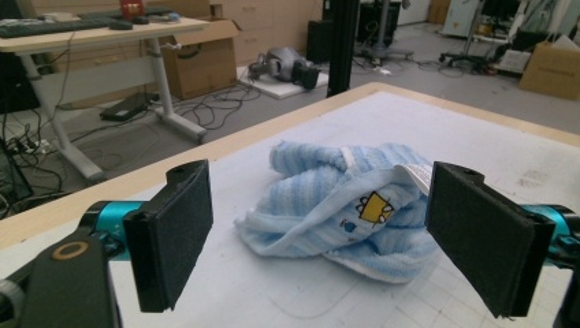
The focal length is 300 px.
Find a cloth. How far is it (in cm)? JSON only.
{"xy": [341, 212], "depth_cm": 23.1}
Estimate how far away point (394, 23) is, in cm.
349.2
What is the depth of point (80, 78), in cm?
152.8
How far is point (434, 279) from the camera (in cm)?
23.6
